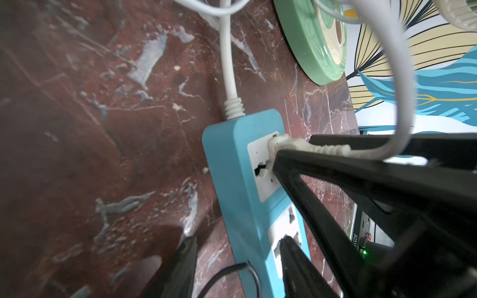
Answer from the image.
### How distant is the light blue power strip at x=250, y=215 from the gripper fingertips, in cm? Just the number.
1.7

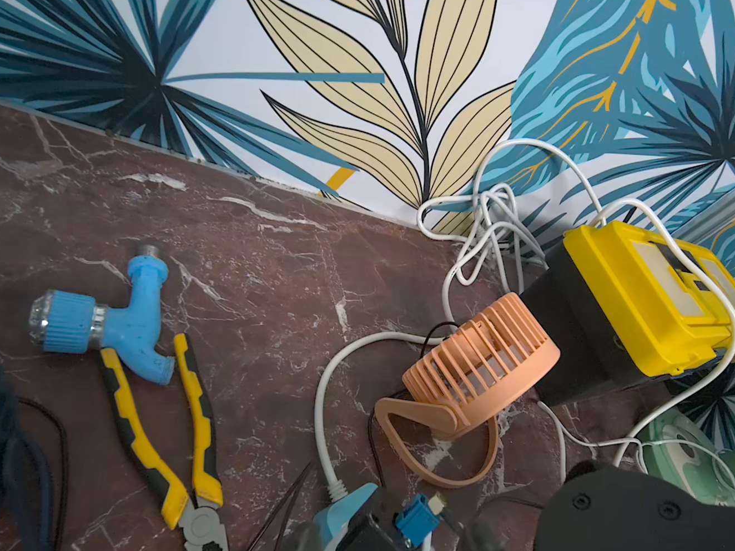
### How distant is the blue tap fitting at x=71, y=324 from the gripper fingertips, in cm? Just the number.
25.5

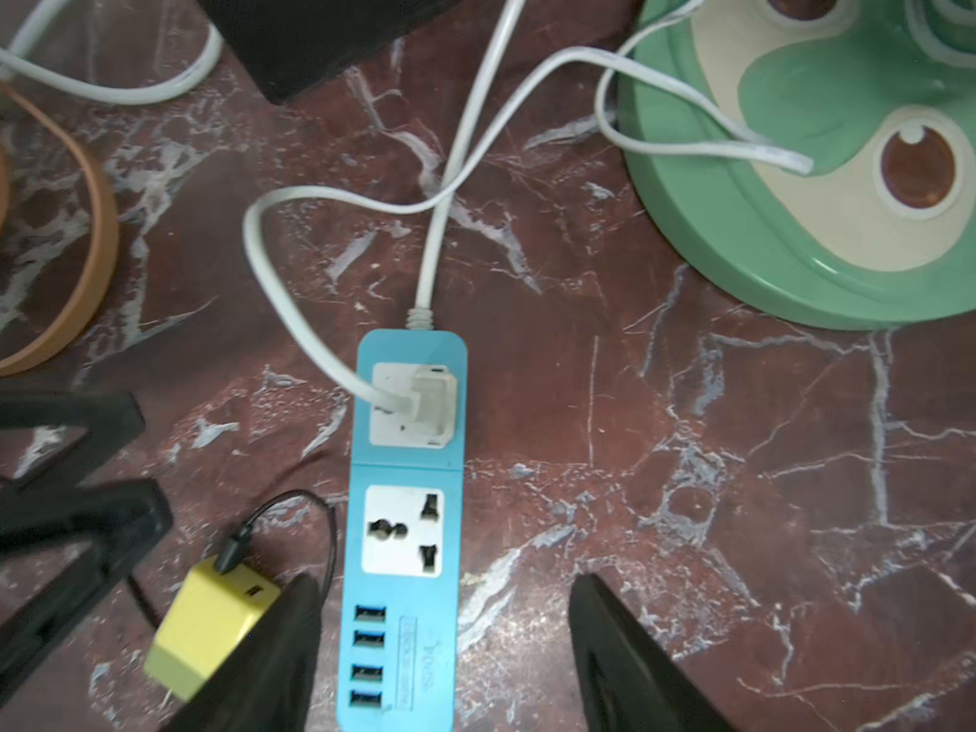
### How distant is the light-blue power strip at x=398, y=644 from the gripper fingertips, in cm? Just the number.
9.9

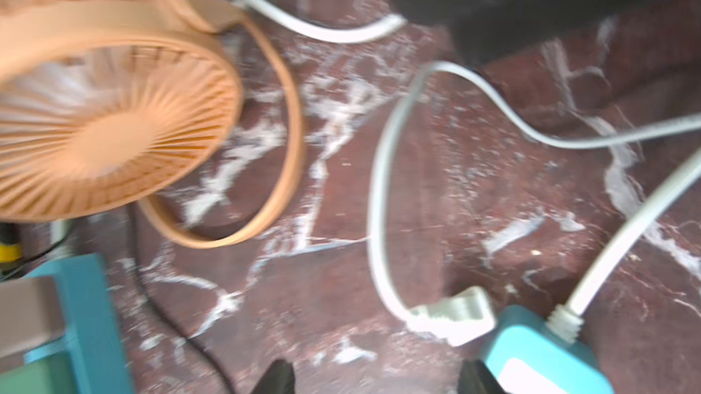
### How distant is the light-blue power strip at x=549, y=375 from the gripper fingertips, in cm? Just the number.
10.2

